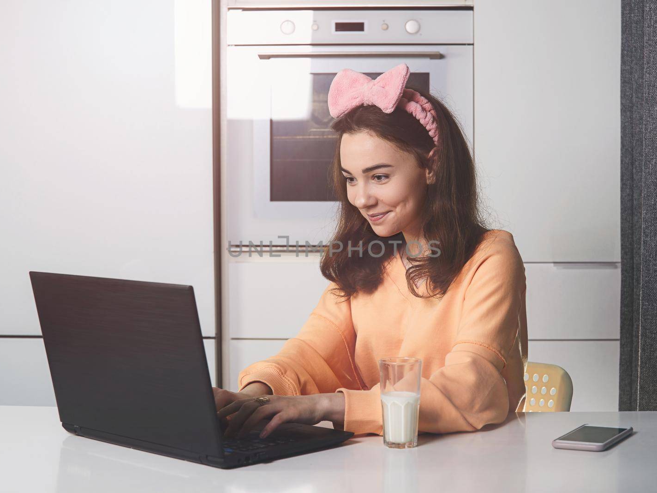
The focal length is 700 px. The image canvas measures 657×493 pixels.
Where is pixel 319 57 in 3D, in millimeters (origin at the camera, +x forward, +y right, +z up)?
(2086, -27, 563)

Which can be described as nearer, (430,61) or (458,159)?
(458,159)

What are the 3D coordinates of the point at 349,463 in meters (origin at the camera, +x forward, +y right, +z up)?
(0.81, 0.02, -0.25)

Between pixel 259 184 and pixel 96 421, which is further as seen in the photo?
pixel 259 184

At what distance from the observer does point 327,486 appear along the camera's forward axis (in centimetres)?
73

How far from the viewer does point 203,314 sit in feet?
6.83

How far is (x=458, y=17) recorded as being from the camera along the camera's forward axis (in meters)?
2.07

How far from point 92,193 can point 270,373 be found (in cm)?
125

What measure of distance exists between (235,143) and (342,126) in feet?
2.91

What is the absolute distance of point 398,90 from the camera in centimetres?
119

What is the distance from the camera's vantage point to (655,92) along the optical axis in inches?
63.3

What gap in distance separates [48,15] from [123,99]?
34 cm

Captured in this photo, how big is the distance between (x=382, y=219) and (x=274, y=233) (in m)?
0.92

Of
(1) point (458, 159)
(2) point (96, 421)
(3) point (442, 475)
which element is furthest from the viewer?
(1) point (458, 159)

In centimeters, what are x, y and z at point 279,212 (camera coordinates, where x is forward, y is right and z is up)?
(211, -15, 10)

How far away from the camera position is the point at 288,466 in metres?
0.80

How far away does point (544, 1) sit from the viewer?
6.74ft

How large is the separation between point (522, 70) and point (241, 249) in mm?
991

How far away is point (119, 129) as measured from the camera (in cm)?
212

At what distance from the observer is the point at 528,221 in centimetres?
208

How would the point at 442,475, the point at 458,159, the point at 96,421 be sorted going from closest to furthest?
the point at 442,475 → the point at 96,421 → the point at 458,159

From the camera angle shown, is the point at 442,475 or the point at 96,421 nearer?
the point at 442,475

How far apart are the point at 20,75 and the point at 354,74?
4.29 feet
